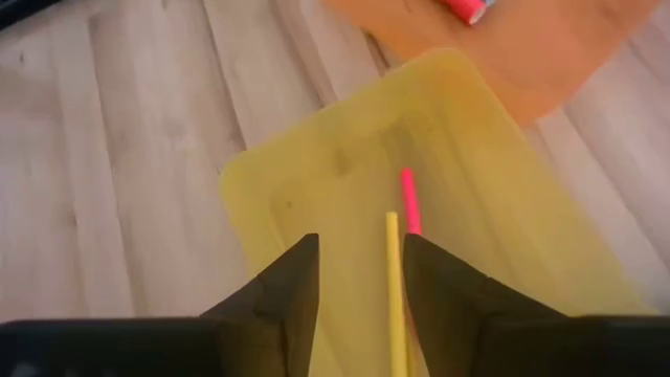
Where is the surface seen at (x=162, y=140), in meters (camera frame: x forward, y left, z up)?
(0.330, 0.166, 0.048)

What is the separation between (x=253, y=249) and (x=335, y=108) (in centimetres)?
13.7

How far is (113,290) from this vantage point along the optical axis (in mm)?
303

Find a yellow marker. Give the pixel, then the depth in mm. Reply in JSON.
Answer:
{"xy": [393, 278], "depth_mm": 254}

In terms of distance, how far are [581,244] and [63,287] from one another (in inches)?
17.33

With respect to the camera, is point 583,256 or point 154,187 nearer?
point 583,256

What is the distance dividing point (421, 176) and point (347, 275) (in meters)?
0.099

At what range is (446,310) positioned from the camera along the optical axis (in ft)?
0.246

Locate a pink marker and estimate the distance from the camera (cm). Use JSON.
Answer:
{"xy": [409, 202], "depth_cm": 26.4}

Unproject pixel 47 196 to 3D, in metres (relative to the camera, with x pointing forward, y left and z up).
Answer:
(0.341, 0.290, -0.006)

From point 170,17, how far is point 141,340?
419 millimetres

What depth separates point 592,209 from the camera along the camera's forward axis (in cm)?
24.5

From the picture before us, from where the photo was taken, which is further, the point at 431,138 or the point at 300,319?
the point at 431,138

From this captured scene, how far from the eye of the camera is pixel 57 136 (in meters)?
0.357

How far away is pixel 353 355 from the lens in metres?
0.252

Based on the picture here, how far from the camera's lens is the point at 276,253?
0.922 feet

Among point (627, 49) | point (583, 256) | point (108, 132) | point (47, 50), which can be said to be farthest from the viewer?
point (47, 50)

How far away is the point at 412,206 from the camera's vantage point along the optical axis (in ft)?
0.863

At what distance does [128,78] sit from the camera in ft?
1.171
